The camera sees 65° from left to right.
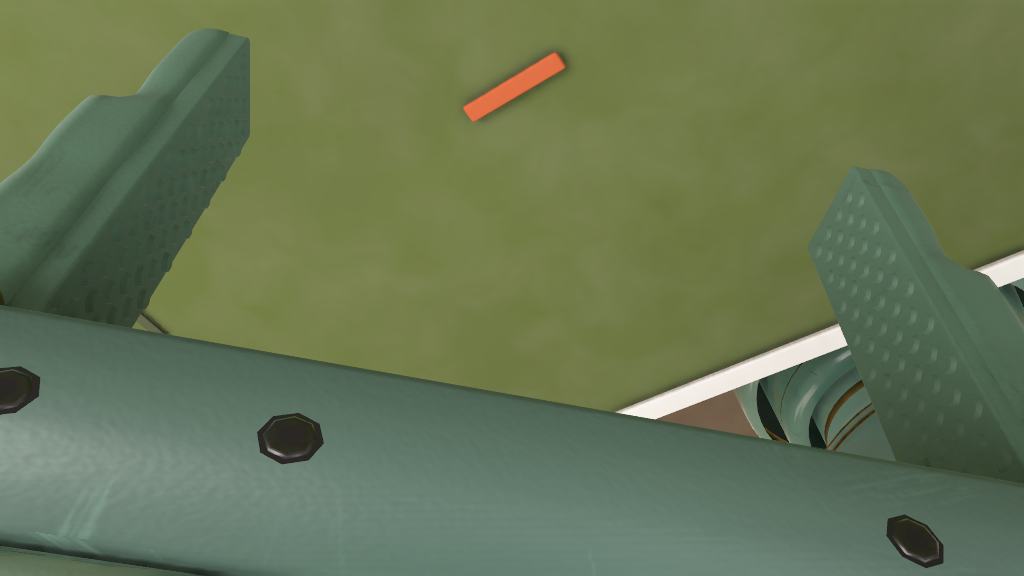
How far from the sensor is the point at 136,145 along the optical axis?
0.107m

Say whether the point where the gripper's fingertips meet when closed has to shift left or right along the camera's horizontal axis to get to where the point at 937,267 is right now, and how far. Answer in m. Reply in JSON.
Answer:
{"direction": "right", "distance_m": 0.059}

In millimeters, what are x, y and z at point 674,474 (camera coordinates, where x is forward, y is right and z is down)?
(65, 13, 15)

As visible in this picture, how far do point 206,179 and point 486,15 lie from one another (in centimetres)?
28.6

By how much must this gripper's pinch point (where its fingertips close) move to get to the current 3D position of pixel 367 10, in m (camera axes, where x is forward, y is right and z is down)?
(0.236, -0.077, -0.108)

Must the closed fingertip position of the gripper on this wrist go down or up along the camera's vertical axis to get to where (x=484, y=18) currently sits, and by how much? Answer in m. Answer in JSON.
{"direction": "up", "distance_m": 0.104}

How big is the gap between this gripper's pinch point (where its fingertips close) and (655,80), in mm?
272

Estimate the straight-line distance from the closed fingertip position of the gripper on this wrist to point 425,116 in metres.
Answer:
0.282

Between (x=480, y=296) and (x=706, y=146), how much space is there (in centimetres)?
16.2

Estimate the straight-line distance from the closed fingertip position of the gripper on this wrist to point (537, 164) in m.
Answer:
0.288

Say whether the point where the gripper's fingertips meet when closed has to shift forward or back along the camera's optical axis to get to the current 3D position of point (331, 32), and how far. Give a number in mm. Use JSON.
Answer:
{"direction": "forward", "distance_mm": 244}

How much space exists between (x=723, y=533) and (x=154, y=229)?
86 millimetres

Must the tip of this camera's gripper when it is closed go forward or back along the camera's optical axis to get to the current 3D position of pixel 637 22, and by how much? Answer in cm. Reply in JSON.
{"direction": "forward", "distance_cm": 23.4}

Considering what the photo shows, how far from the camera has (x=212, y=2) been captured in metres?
0.387

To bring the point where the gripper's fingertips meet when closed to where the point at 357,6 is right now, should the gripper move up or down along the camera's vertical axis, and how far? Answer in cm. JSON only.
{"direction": "up", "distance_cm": 11.0}

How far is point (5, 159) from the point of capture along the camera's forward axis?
1.468ft

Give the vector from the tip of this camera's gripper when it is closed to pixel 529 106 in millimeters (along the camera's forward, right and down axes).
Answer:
(264, 2, -68)

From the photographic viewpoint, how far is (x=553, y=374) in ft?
1.750

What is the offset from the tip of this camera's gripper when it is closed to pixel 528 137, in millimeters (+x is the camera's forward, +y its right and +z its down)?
(275, 2, -54)

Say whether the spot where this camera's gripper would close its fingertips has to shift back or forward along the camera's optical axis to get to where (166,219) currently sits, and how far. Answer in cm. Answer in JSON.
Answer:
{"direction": "back", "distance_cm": 3.9}
